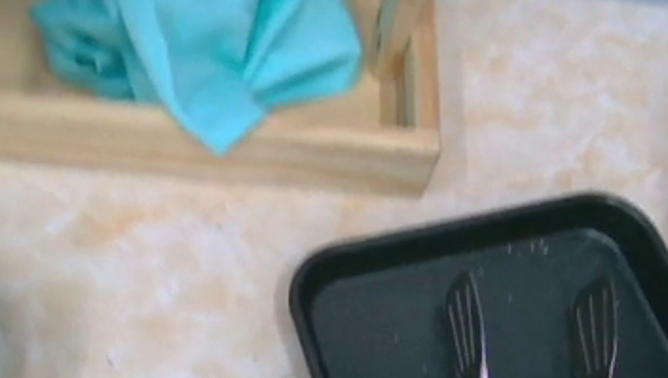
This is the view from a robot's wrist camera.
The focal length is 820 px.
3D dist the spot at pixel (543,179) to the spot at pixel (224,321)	241 millimeters
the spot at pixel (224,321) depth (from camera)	480 millimeters
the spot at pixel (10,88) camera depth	542 millimeters
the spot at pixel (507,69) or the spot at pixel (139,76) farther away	the spot at pixel (507,69)
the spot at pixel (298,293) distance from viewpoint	471 millimeters
